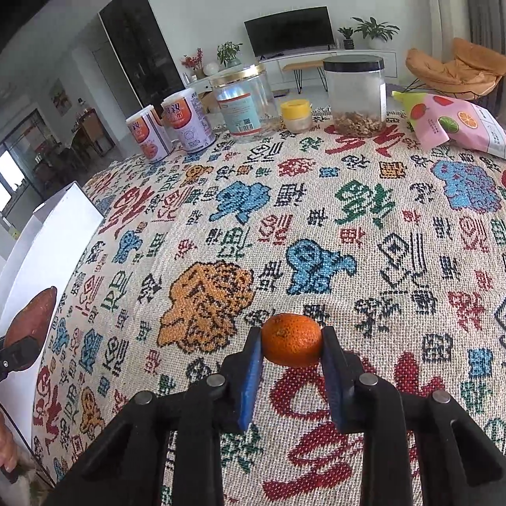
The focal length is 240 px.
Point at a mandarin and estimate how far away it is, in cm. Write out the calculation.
Pixel: (291, 339)
Endpoints: (289, 367), (293, 313)
Apparent size = sqrt((293 - 289)**2 + (367 - 313)**2) = 54 px
Actual size ~ 2.5 cm
Depth = focal length * actual size / apparent size = 240 * 2.5 / 54 = 11.1 cm
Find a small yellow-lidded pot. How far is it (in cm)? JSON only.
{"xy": [295, 114], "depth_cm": 30.8}
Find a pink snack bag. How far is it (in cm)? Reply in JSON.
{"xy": [460, 122], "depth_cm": 21.3}
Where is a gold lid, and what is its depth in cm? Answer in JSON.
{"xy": [239, 75], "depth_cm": 25.9}
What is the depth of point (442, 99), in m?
0.23
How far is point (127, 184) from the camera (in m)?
0.40
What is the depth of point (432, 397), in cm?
6.2
